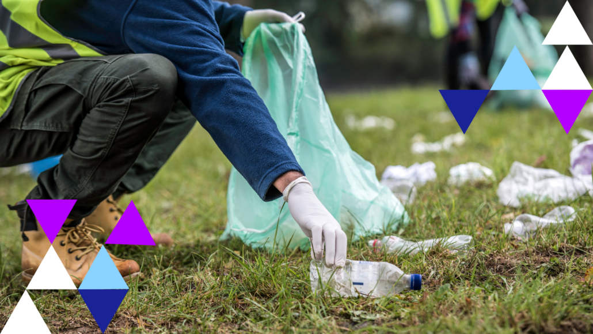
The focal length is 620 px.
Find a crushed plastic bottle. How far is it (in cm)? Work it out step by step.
Location: (362, 278)
Edge pixels: (310, 277), (421, 281)
Size in pixels = √((421 - 310)² + (281 - 277)²) = 111 px
Actual size ≈ 22.7 cm
Distance from the camera = focal length · actual size / size in pixels = 620 · 22.7 / 111 = 126.8 cm
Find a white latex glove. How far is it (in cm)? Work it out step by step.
Location: (316, 222)
Edge pixels: (291, 182), (343, 266)
Size in pixels = √((343 - 291)² + (266 - 182)²) = 99 px
Actual size ≈ 19.0 cm
Distance from the camera = focal length · actual size / size in pixels = 620 · 19.0 / 99 = 119.0 cm
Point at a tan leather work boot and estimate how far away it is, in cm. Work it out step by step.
Location: (66, 250)
Edge pixels: (22, 237), (139, 269)
Size in pixels = √((139 - 22)² + (269 - 237)²) = 121 px
Actual size ≈ 29.3 cm
Distance from the camera = focal length · actual size / size in pixels = 620 · 29.3 / 121 = 150.1 cm
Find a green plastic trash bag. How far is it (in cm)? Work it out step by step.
Location: (309, 146)
Edge pixels: (266, 25), (350, 239)
Size in pixels = √((350 - 266)² + (239 - 25)²) = 230 px
Actual size ≈ 58.6 cm
Distance from the camera = focal length · actual size / size in pixels = 620 · 58.6 / 230 = 158.0 cm
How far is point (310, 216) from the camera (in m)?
1.200
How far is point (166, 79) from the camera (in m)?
1.332
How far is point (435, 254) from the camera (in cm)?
138.8
